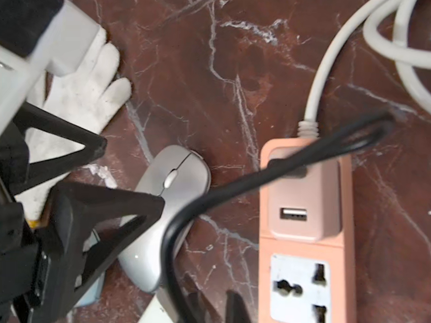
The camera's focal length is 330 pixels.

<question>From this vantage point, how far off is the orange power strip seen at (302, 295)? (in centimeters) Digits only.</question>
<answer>19.6</answer>
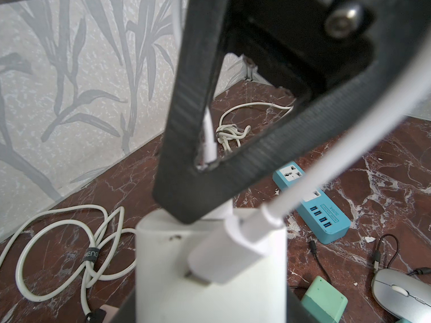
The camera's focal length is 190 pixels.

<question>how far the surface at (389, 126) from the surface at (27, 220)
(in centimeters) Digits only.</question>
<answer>60.8</answer>
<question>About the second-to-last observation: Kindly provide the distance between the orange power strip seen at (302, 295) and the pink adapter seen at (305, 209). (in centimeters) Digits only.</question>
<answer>4.4</answer>
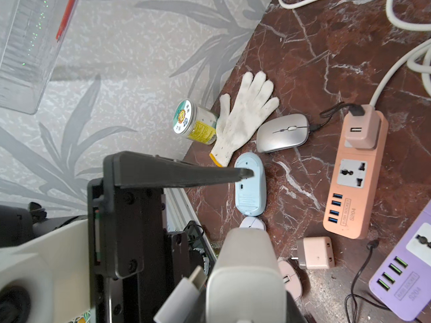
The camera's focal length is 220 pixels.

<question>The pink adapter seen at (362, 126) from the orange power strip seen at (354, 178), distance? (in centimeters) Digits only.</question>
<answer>6.9</answer>
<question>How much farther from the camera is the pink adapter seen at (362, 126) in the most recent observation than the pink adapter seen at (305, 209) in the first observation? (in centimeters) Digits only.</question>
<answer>4.7</answer>
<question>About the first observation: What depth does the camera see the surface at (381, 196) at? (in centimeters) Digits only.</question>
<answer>20.5</answer>
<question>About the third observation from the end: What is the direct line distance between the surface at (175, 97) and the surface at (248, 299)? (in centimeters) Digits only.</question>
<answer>16.0</answer>
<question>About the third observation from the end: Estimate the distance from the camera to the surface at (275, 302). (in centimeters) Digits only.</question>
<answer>20.3</answer>
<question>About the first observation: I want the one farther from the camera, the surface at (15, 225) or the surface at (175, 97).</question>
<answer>surface at (175, 97)</answer>
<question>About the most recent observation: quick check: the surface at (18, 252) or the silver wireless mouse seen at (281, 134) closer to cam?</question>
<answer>surface at (18, 252)</answer>
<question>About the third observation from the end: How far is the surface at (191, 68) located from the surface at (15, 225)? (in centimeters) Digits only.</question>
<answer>18.5</answer>
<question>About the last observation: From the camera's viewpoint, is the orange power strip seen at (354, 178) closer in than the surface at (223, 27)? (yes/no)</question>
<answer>Yes</answer>
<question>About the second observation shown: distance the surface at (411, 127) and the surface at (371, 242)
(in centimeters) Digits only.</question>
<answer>35.8</answer>
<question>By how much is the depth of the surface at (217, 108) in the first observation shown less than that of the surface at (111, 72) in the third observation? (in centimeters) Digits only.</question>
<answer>26.0</answer>
